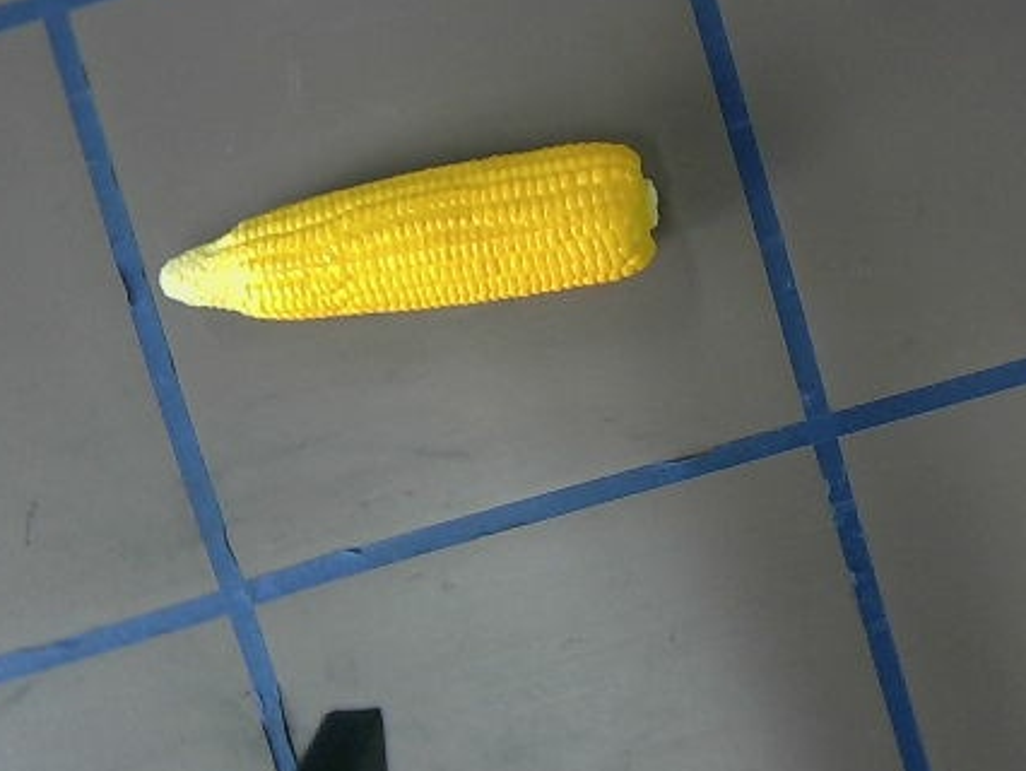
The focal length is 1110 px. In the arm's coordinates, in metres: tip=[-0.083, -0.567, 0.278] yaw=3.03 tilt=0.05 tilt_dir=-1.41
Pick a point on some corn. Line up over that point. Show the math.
Corn: at (545, 218)
Where the gripper would land: (673, 440)
Error right in the picture ≈ -0.045 m
Error up in the picture ≈ 0.085 m
Picture right, in the arm's axes = (cos(yaw), sin(yaw)) = (cos(3.03), sin(3.03)) = (-0.994, 0.111)
Picture up, in the arm's axes = (-sin(yaw), cos(yaw)) = (-0.111, -0.994)
Move = error right × picture right + error up × picture up = -0.045 × (-0.994, 0.111) + 0.085 × (-0.111, -0.994) = (0.035, -0.089) m
Goal = tip + move = (-0.083, -0.567) + (0.035, -0.089) = (-0.048, -0.656) m
Length of the move = √(0.035² + (-0.089)²) = 0.096 m
Lined up already (within 0.02 m)? 0.096 ≥ 0.02, so no
